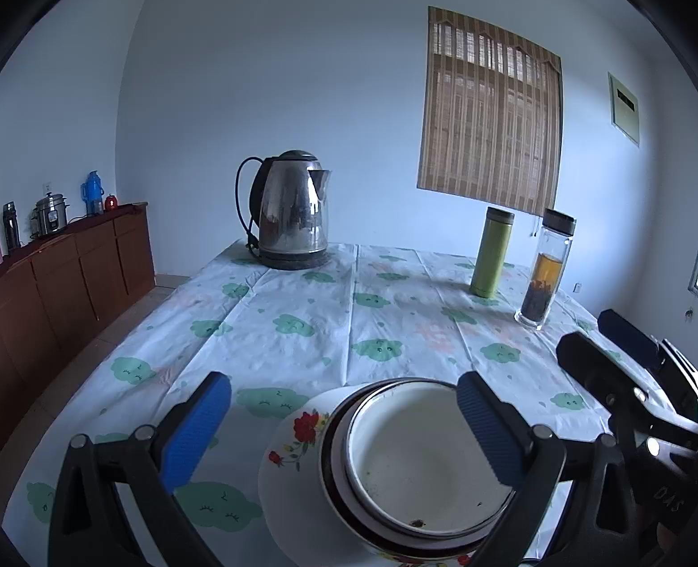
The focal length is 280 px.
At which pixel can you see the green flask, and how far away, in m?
(492, 252), 0.496 m

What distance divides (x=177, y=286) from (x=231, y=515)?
234.4 centimetres

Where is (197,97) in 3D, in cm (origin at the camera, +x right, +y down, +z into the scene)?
(-108.3, -137.4, 142.4)

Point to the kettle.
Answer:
(290, 209)

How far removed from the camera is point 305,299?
0.448m

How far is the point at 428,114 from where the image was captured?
4.957ft

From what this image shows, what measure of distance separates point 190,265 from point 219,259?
1708 mm

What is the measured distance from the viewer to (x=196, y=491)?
0.140m

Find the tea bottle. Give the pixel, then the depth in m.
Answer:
(545, 268), 0.390 m

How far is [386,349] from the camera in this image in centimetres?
34.4

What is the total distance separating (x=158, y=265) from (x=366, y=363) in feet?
7.799

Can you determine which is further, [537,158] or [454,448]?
[537,158]

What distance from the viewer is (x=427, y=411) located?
16.0cm

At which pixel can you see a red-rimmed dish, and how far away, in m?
(333, 456), 0.116 m

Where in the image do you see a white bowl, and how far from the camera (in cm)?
(422, 456), 15.1 cm

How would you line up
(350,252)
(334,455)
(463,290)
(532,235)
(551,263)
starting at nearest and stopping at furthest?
(334,455), (551,263), (463,290), (350,252), (532,235)

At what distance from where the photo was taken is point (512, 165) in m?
1.589

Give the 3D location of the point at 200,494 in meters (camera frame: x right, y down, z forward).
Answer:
(-0.113, 0.160, 0.139)

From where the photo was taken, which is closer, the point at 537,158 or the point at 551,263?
the point at 551,263

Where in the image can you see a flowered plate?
(292, 442)

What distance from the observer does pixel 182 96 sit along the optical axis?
1.410 meters

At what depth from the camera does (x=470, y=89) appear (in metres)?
1.412

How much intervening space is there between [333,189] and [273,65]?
1.010m
